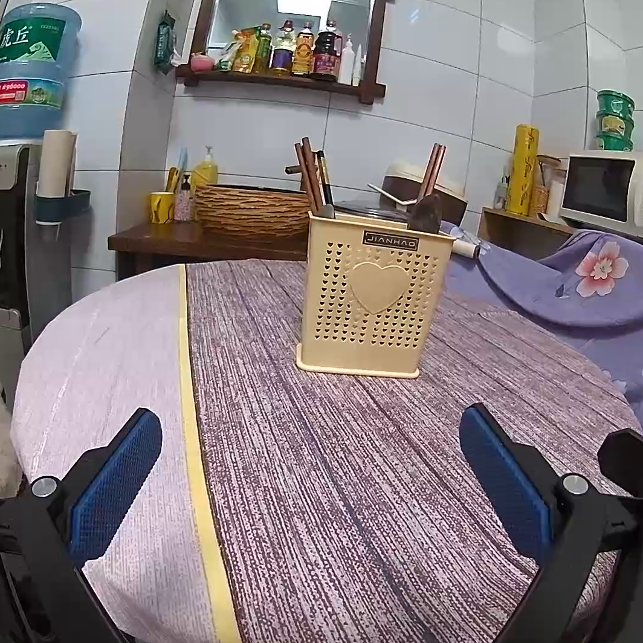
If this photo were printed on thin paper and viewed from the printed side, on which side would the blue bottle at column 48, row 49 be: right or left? left
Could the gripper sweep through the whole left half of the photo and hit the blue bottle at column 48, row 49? yes
